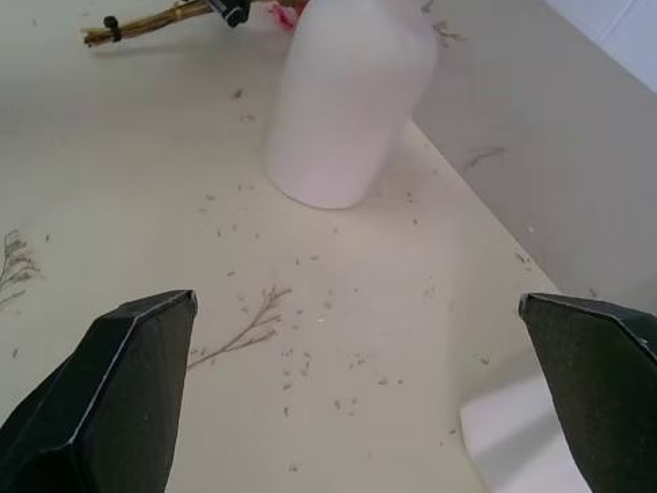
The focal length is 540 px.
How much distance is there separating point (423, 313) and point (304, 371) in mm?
85

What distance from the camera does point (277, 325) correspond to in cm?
26.7

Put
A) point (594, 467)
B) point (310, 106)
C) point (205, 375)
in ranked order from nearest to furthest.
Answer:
point (594, 467) < point (205, 375) < point (310, 106)

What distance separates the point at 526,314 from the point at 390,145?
21.5cm

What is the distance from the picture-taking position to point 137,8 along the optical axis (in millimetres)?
403

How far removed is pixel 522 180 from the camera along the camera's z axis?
0.43m

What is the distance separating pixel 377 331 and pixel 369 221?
82 mm

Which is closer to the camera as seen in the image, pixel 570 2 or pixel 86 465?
pixel 86 465

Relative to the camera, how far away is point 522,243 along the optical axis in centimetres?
37.8

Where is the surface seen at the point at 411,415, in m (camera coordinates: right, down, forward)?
(0.040, 0.082, 0.259)

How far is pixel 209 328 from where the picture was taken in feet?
0.83

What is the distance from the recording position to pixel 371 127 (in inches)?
11.33

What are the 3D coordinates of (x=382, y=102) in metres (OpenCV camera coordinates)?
(0.028, -0.074, 0.276)

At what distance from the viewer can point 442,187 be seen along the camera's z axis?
38.9 cm

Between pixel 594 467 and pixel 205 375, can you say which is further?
pixel 205 375

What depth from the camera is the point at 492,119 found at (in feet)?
1.57

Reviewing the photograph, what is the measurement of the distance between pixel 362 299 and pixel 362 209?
7.2cm

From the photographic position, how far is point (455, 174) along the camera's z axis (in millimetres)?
405

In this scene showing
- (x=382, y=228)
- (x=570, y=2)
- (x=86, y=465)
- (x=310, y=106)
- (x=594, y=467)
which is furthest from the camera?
(x=570, y=2)

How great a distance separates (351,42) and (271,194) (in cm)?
10.6

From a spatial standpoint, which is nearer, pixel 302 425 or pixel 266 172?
pixel 302 425

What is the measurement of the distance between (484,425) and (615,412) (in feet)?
0.59

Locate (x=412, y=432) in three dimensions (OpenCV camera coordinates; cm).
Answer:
(4.0, 8.8, 25.3)
